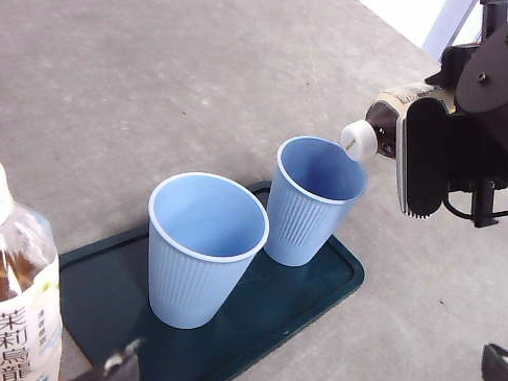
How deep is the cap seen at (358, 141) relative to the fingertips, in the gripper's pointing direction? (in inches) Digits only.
11
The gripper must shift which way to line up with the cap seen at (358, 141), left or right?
right
